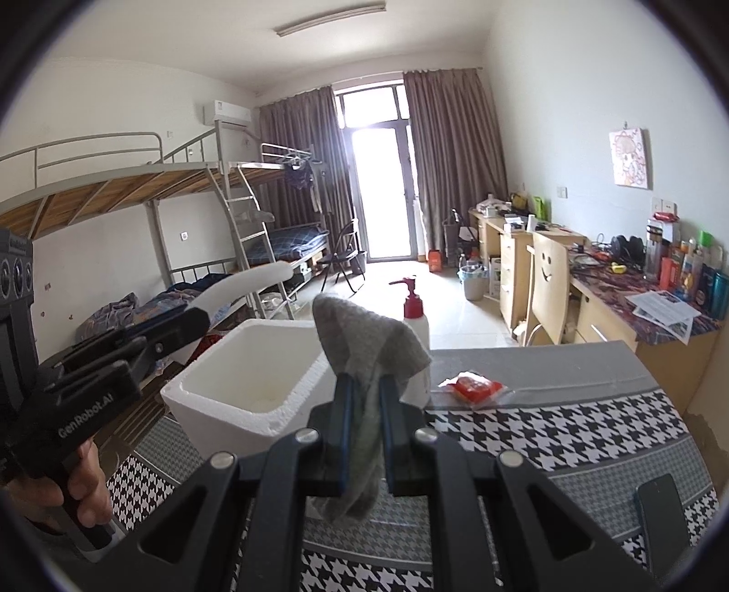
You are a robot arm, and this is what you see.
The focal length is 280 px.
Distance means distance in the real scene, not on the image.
How far are the point at 566,267 and the point at 296,158 from each other? Answer: Approx. 2.89 meters.
Is the point at 566,267 further away from the camera than the point at 290,109? Reply YES or NO. Answer: NO.
The point at 428,201 is how far from the camera? Answer: Approx. 3.40 meters.
How far does the point at 568,393 lie from the point of view of this shot? Answer: Approx. 0.35 meters.
